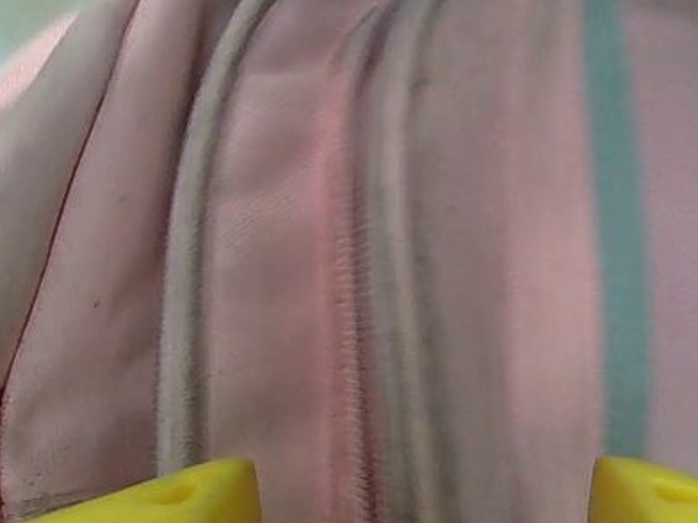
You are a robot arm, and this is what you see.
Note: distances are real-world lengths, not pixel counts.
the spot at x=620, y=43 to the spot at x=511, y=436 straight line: 9.2 centimeters
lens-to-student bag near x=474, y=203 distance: 14.4 centimeters
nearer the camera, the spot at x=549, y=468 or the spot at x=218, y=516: the spot at x=218, y=516
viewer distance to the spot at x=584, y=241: 14.7 centimeters
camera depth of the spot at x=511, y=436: 14.0 centimeters
